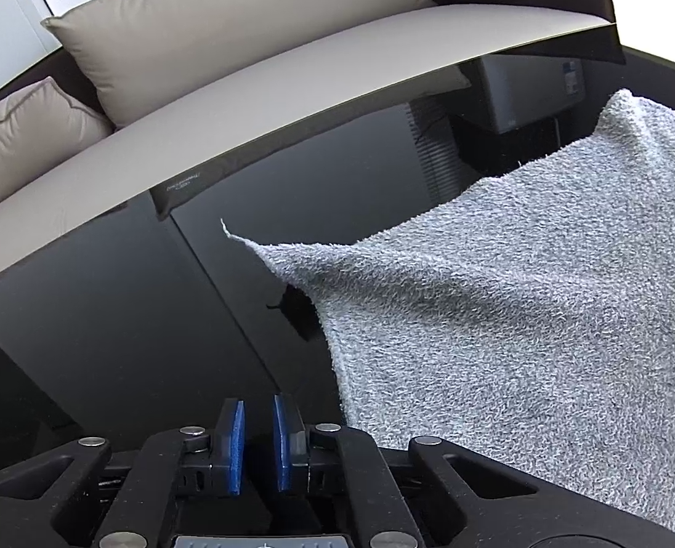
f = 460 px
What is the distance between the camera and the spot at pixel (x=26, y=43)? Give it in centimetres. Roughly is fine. ~109cm.
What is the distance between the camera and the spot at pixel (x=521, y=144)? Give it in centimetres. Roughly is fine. ~29cm.
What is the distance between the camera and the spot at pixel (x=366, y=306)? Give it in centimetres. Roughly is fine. ~21cm.
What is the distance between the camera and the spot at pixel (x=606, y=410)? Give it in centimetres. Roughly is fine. ~13cm.
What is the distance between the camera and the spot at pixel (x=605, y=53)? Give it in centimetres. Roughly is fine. ~38cm.
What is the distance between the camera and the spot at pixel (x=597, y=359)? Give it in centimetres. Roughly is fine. ~15cm.
